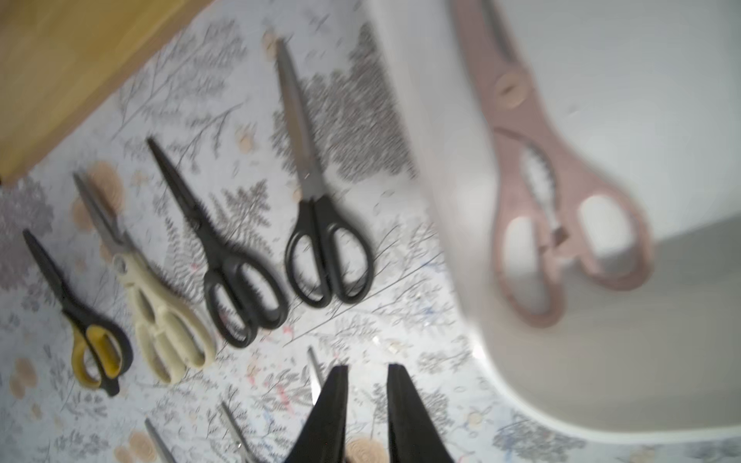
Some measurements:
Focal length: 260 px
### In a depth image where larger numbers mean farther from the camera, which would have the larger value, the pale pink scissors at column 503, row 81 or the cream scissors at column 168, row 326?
The cream scissors

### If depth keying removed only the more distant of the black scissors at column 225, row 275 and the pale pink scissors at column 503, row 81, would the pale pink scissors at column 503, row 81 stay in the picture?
Yes

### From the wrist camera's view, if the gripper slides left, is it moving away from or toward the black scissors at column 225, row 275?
Toward

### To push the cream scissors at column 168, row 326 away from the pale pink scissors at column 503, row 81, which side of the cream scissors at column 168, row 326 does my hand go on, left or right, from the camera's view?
Right

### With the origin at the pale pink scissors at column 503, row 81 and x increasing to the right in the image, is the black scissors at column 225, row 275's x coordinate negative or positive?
Negative

